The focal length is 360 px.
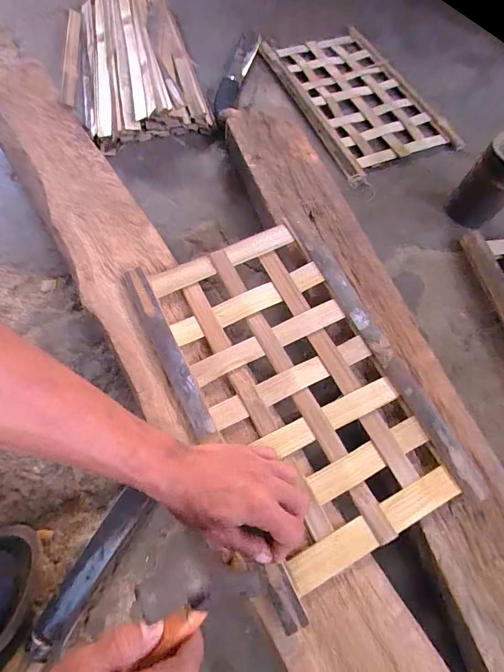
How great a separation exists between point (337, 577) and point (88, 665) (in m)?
0.203

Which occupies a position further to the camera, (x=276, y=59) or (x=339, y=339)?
(x=276, y=59)

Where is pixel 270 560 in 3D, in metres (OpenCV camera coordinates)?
(0.015, 0.193, 0.309)

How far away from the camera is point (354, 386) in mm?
391

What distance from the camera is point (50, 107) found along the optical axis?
53.7 cm

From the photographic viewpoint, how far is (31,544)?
13.60 inches

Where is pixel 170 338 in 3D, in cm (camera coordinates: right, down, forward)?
(-9.0, 0.3, 40.0)

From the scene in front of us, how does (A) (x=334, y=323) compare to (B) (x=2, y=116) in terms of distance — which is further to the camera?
(B) (x=2, y=116)

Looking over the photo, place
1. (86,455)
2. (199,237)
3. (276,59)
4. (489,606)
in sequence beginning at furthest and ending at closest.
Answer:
1. (276,59)
2. (199,237)
3. (489,606)
4. (86,455)

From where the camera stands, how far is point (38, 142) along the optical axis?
50.7 cm

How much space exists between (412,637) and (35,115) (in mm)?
791

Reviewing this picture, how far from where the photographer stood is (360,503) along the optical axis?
13.54 inches

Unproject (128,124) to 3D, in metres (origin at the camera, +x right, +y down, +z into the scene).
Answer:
(-0.189, -0.324, 0.551)

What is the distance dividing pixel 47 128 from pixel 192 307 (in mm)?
375

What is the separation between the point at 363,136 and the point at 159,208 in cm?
36.7

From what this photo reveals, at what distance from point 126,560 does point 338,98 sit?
2.479ft

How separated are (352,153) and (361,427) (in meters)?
0.463

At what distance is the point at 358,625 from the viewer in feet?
1.014

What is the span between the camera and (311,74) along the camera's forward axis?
711 millimetres

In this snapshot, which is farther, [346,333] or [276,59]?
[276,59]

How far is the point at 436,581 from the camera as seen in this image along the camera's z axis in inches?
12.75

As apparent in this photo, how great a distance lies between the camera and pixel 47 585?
0.362 metres

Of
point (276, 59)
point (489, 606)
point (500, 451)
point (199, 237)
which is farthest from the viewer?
point (276, 59)
